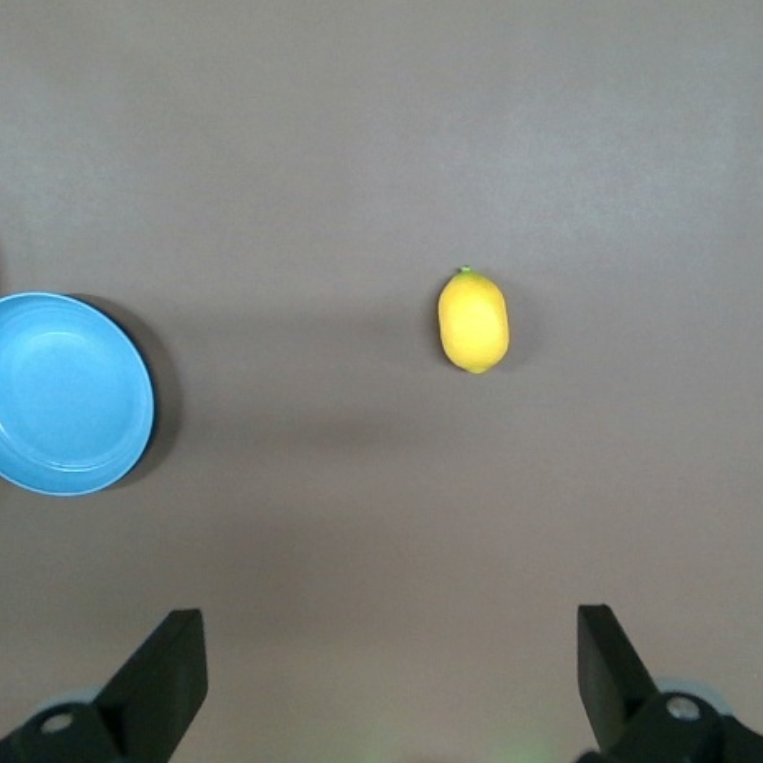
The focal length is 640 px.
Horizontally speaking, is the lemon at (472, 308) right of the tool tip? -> Yes
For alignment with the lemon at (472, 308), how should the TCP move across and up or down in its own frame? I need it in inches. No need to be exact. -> 2 in right / 3 in up
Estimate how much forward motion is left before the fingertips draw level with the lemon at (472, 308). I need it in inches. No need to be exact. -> 15 in
